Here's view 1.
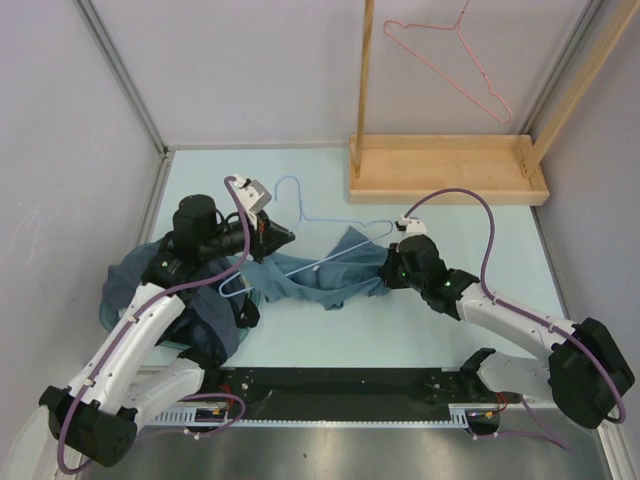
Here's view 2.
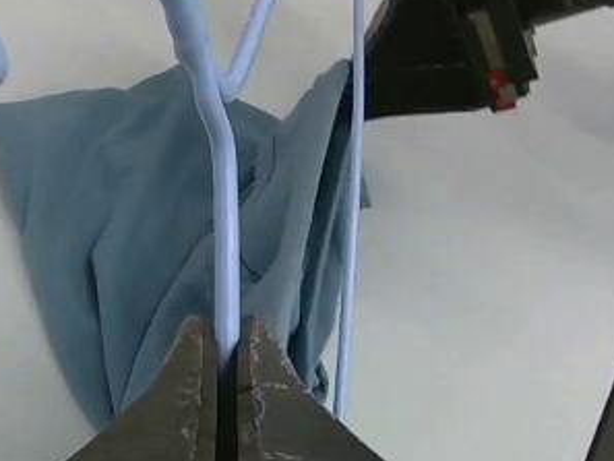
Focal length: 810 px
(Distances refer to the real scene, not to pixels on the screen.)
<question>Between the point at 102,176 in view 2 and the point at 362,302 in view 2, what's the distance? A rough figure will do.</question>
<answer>16cm</answer>
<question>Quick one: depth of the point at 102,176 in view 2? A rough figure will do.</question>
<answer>43cm</answer>
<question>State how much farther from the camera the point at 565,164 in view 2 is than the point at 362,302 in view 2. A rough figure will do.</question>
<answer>8cm</answer>
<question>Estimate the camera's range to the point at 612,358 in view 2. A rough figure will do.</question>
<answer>48cm</answer>
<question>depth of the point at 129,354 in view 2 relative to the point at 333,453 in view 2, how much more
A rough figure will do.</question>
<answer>30cm</answer>
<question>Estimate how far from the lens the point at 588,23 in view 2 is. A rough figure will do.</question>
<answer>60cm</answer>
